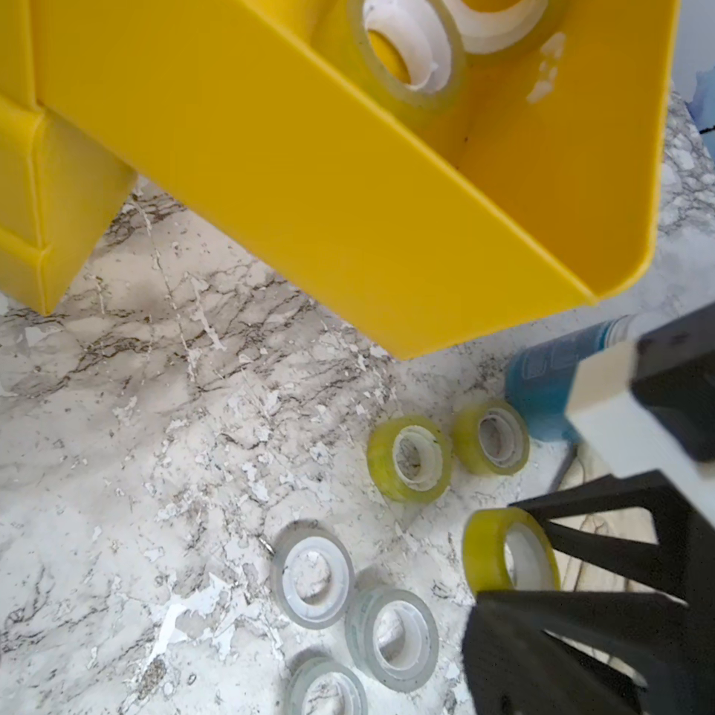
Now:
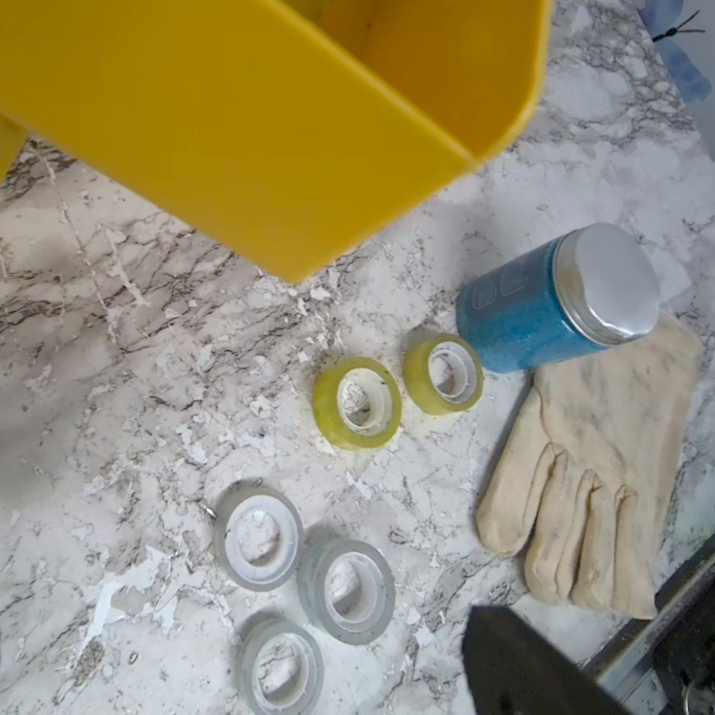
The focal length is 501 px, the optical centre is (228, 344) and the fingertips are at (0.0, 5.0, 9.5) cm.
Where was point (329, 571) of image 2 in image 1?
[378, 616]
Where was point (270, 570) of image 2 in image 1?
[321, 610]
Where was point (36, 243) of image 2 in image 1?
[130, 285]
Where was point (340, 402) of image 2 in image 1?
[394, 455]
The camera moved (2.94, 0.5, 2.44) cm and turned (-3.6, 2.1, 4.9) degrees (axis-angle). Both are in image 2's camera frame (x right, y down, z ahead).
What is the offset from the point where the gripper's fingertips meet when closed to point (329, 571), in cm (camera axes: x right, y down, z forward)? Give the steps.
In image 1: (378, 616)
Lens distortion: small
Without the rotation = (378, 616) rotated by (3.6, -2.1, -4.9) degrees = (374, 562)
Parallax in x = 374 - 329 = 45 px
Pixels from centre = 374 - 228 = 146 px
Depth = (focal length * move right - pixels from centre * move ahead) / parallax = (501 * 2.94 - 146 * 2.44) / 45 = (1472.94 - 356.24) / 45 = 1116.7 / 45 = 24.8 cm
Right of the camera ≈ 5.0 cm
Down from the camera ≈ 10.5 cm
Offset = (right, down, depth) - fingertips = (5.0, 10.5, 24.8) - (0.0, 5.0, 9.5) = (5.0, 5.5, 15.3) cm
Is that point where the fingertips would close? no
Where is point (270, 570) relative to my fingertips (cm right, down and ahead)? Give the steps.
In image 1: (321, 610)
Lens distortion: small
Without the rotation = (321, 610) rotated by (3.6, -2.1, -4.9) degrees = (320, 562)
Parallax in x = 320 - 270 = 50 px
Pixels from centre = 320 - 228 = 92 px
Depth = (focal length * move right - pixels from centre * move ahead) / parallax = (501 * 2.94 - 92 * 2.44) / 50 = (1472.94 - 224.48) / 50 = 1248.46 / 50 = 25.0 cm
Right of the camera ≈ 2.1 cm
Down from the camera ≈ 10.6 cm
Offset = (right, down, depth) - fingertips = (2.1, 10.6, 25.0) - (0.0, 5.0, 9.5) = (2.1, 5.6, 15.5) cm
Is that point where the fingertips would close? no
